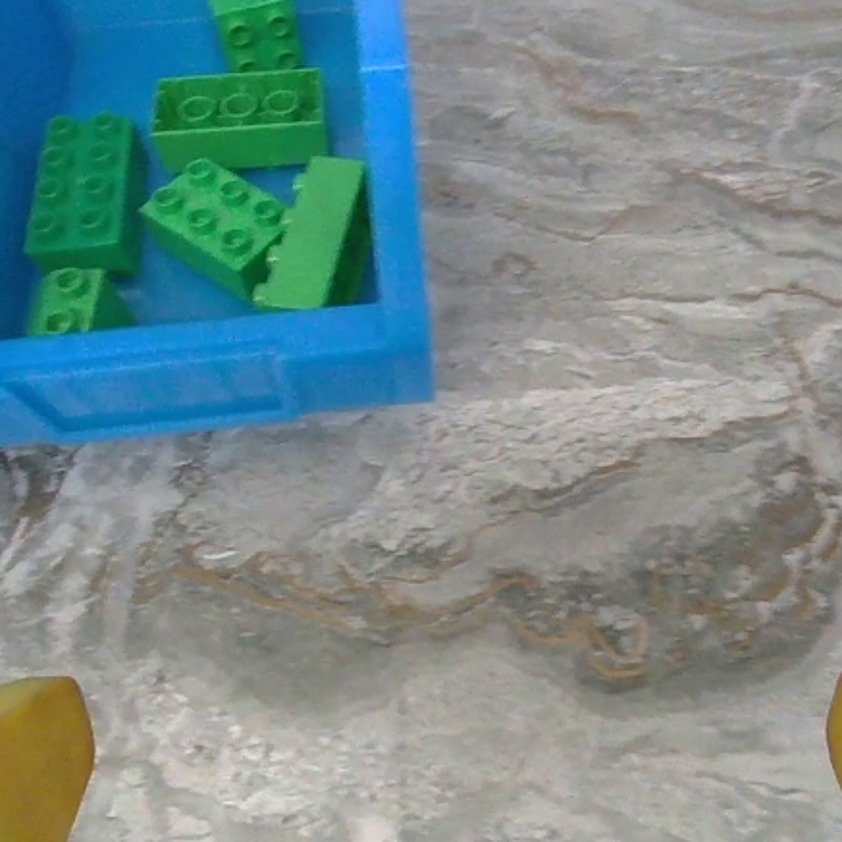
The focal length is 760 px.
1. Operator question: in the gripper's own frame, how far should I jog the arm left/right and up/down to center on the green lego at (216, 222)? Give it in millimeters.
Move 82 mm to the left and 25 mm up.
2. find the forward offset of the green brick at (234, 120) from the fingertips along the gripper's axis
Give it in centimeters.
Approximately 23.4 cm.
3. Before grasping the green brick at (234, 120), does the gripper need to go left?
Yes.
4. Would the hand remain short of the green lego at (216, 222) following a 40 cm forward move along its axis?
No.
